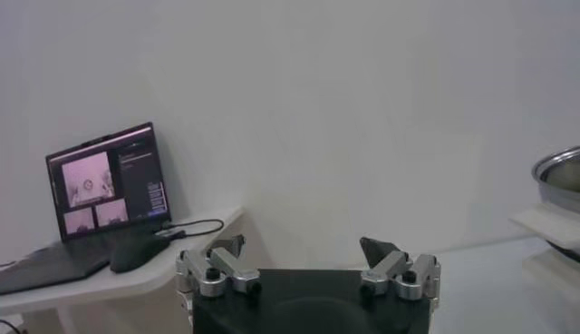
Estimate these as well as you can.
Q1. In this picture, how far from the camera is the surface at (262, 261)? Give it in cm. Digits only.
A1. 74.1

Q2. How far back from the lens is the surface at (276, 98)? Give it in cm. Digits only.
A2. 66.9

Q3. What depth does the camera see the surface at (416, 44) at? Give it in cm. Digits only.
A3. 59.5

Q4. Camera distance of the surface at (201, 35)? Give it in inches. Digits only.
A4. 26.8

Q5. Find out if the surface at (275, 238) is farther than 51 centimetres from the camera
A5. Yes.

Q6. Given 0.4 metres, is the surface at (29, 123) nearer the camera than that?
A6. No.

